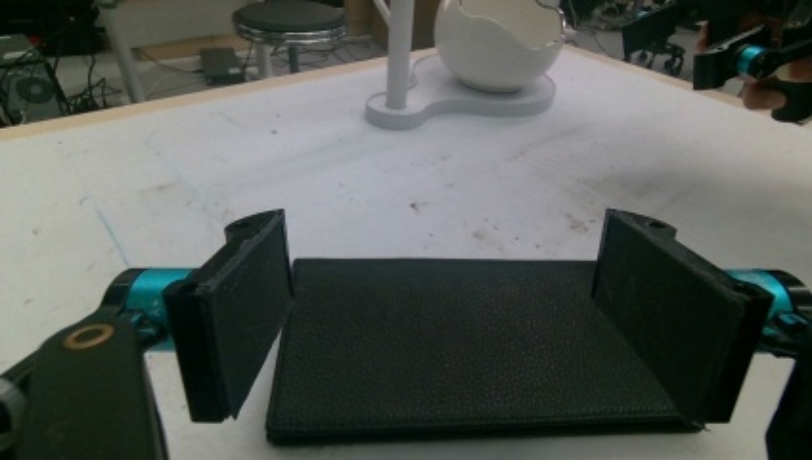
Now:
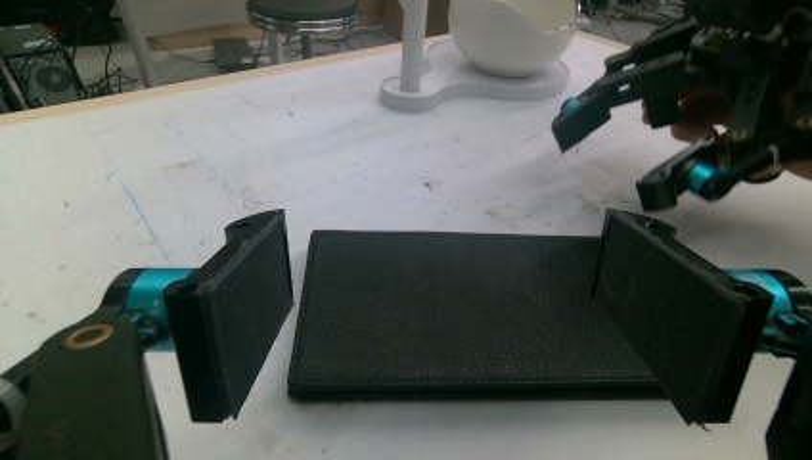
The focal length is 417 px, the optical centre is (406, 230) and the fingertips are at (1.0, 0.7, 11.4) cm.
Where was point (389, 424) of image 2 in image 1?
out of view
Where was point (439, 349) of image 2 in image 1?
[425, 387]
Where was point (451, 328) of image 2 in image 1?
[437, 363]
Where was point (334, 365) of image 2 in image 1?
[315, 407]
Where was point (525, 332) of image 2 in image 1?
[514, 366]
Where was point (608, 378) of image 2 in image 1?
[600, 414]
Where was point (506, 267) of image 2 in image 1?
[494, 295]
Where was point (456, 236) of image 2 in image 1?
[443, 262]
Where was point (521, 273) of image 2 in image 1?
[510, 301]
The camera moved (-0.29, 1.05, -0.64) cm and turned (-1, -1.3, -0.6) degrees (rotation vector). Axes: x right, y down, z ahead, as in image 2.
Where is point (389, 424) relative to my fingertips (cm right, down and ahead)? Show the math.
Match in image 1: out of view, so can't triangulate
Depth ≈ 16.9 cm
Right of the camera = (x - centre x) × depth / focal length = (389 - 406) × 16.9 / 417 = -0.7 cm
Down from the camera = (y - centre y) × depth / focal length = (424 - 230) × 16.9 / 417 = 7.9 cm
From the fingertips = (right, down, depth) - fingertips = (-0.7, 7.9, 16.9) - (1.0, 0.7, 11.4) = (-1.7, 7.2, 5.5) cm
Is that point where the fingertips would close? no
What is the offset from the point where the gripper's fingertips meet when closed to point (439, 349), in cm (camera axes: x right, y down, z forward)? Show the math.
Match in image 1: (425, 387)
Lens distortion: small
Without the rotation = (425, 387) rotated by (1, 1.3, 0.6) degrees = (433, 379)
Shift in y = 379 - 349 = 30 px
Pixels from centre = 379 - 230 = 149 px
Depth = (focal length × move down - pixels from centre × move ahead) / shift = (417 × 1.05 - 149 × (-0.64)) / 30 = (437.85 - (-95.36)) / 30 = 533.21 / 30 = 17.8 cm
Right of the camera = (x - centre x) × depth / focal length = (439 - 406) × 17.8 / 417 = 1.4 cm
Down from the camera = (y - centre y) × depth / focal length = (349 - 230) × 17.8 / 417 = 5.1 cm
From the fingertips = (right, down, depth) - fingertips = (1.4, 5.1, 17.8) - (1.0, 0.7, 11.4) = (0.4, 4.4, 6.4) cm
Is that point where the fingertips would close? no
